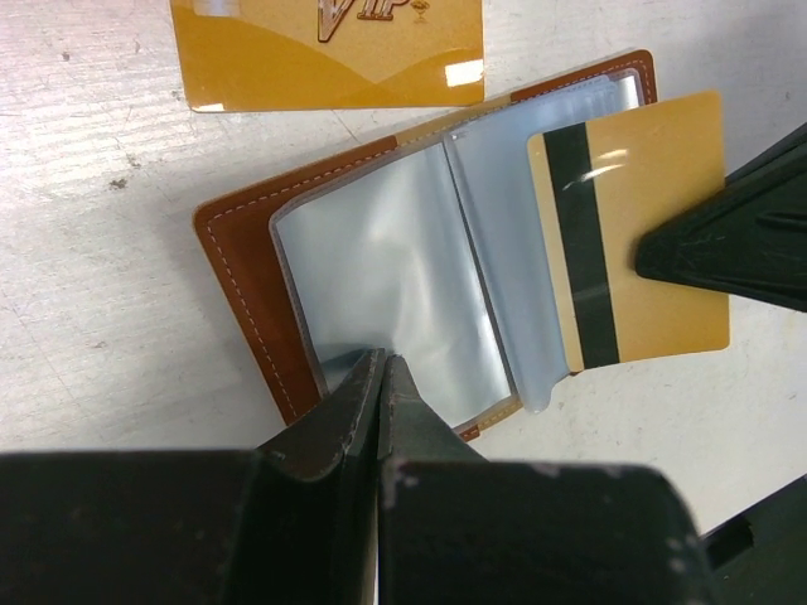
Turning the image 90 degrees clockwise, in which half would the brown card holder at [231, 223] land, top or bottom?
a: bottom b: top
b
Splitting the image down the middle and listing items per half, on which half's list, left or right, does the brown card holder at [231, 223] not appear?
a: right b: left
a
